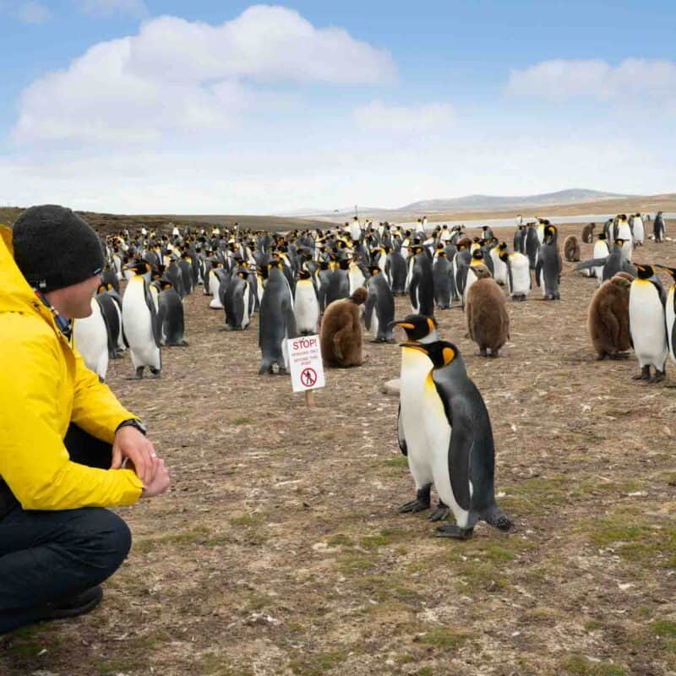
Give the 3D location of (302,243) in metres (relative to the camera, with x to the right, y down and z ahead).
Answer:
(-1.19, -3.19, 28.19)

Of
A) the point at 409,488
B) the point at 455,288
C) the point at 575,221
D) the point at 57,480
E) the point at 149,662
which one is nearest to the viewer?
the point at 57,480

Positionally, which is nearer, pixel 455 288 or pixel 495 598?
pixel 495 598

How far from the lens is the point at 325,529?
458cm

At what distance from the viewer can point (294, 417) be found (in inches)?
300

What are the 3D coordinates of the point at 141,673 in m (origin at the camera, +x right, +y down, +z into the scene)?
(-0.71, 1.21, 3.00)

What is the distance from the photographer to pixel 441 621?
336cm

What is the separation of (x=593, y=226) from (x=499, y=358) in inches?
974

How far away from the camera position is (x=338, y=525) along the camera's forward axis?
464cm

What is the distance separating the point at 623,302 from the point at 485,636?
7.00 meters

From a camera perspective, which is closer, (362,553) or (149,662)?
(149,662)

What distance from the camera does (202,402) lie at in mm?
8523

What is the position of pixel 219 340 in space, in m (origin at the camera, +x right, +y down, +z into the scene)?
(-1.96, 0.05, 13.77)

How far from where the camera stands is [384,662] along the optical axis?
3055mm

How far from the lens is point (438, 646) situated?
3146mm

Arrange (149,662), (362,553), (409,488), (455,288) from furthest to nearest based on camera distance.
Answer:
1. (455,288)
2. (409,488)
3. (362,553)
4. (149,662)

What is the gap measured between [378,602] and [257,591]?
0.56 meters

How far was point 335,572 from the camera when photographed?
3.93 metres

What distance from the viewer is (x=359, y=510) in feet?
16.1

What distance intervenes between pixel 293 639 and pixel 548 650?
3.19ft

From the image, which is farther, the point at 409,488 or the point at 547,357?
the point at 547,357

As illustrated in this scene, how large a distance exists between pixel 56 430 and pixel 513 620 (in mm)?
1962

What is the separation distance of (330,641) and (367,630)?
166 mm
